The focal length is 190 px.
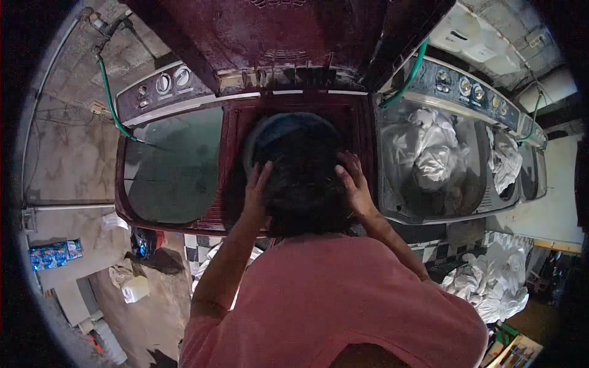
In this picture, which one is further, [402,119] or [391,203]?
[402,119]

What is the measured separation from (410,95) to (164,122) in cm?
100.6

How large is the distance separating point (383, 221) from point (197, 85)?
0.572 metres

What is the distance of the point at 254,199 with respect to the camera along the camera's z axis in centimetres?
34.8

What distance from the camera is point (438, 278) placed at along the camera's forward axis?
1.160m

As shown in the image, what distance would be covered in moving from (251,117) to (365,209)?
0.390 m

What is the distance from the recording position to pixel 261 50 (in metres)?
0.296

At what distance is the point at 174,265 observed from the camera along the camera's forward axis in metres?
1.222

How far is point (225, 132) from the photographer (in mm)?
481

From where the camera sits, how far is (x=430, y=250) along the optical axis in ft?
4.443

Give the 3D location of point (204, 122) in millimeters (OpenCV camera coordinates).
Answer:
(-500, -316, 827)

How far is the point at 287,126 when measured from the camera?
1.701ft

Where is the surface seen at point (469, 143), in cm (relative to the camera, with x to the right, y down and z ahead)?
(73.9, -18.4, 57.0)

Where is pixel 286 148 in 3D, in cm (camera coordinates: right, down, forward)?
(-4.2, -9.7, 50.0)

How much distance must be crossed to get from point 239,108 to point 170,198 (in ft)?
1.500

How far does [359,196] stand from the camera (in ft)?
1.142

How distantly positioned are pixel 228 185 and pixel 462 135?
0.930 m

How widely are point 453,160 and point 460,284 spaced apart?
101.8 centimetres

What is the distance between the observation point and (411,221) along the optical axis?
477 mm
